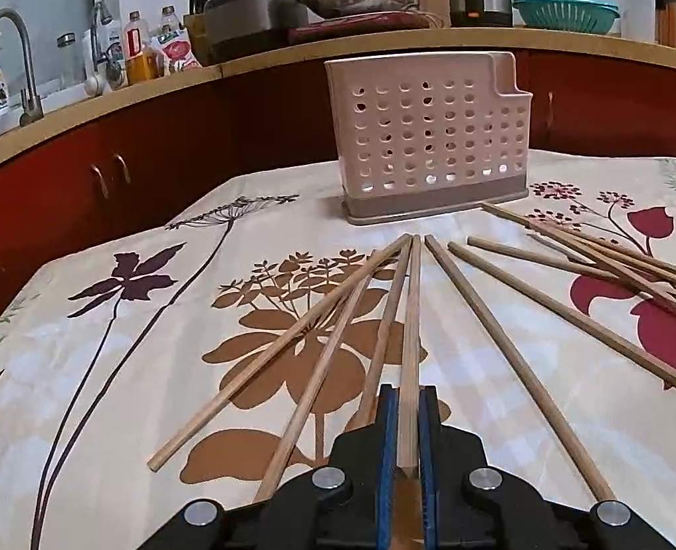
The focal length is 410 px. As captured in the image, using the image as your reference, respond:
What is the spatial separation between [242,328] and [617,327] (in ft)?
0.763

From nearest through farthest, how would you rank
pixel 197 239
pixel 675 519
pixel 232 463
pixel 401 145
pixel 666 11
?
pixel 675 519 → pixel 232 463 → pixel 401 145 → pixel 197 239 → pixel 666 11

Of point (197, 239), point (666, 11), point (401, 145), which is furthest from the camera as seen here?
point (666, 11)

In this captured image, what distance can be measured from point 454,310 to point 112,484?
0.716 feet

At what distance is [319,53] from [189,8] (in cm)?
75.2

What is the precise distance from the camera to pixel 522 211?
347mm

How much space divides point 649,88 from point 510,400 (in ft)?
2.339

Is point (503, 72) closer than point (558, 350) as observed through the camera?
No

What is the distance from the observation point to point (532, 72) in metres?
0.621

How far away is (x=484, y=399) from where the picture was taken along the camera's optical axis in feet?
0.584

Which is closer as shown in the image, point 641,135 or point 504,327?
point 504,327

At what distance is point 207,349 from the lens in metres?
0.245

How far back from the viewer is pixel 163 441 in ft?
0.610

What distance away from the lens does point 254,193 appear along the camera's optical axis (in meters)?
0.544

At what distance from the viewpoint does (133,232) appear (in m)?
0.763

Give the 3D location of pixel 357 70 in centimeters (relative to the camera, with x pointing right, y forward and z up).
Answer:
(1.0, 29.5, 16.0)

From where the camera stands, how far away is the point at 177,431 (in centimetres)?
19.0

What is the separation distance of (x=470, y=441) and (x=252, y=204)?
1.354 ft

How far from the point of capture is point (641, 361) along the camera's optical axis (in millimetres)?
169

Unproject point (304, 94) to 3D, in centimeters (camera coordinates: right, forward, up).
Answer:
(-8.7, 85.7, 40.1)

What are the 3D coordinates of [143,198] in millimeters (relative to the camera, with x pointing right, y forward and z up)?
(-410, 779, 160)

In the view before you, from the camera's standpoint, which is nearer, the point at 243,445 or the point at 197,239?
the point at 243,445

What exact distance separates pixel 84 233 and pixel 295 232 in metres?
0.525
